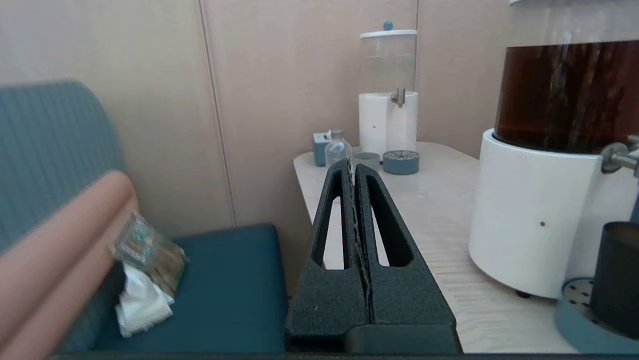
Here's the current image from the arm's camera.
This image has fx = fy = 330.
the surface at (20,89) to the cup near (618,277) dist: 119 cm.
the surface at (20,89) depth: 78 cm.
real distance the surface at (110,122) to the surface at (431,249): 112 cm.
